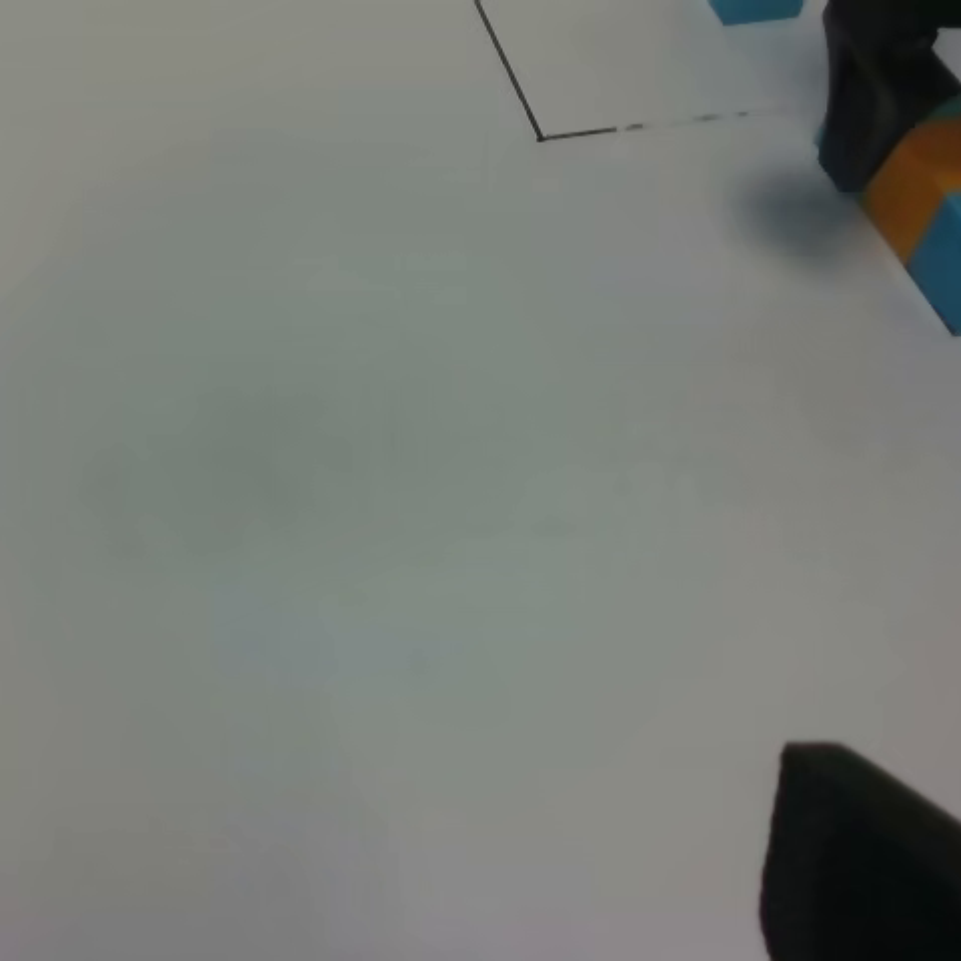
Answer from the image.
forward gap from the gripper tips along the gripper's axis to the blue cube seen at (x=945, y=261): 0.380 meters
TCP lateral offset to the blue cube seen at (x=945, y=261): right 0.236 meters
